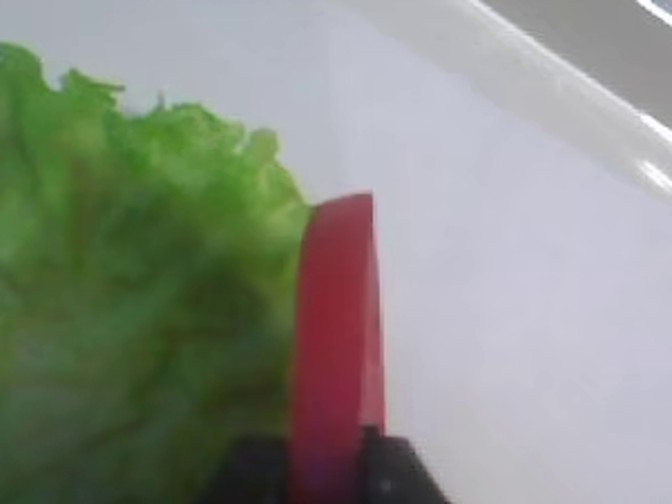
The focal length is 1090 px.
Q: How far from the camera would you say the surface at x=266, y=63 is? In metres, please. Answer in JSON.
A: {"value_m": 0.214}
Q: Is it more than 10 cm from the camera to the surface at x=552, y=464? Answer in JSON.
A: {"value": true}
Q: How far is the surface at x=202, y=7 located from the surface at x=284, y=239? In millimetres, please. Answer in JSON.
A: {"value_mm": 51}
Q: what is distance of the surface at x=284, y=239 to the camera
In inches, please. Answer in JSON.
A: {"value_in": 7.7}
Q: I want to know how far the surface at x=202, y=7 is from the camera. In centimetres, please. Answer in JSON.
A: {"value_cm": 21.2}
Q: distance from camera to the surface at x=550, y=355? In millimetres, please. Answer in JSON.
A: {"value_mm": 228}
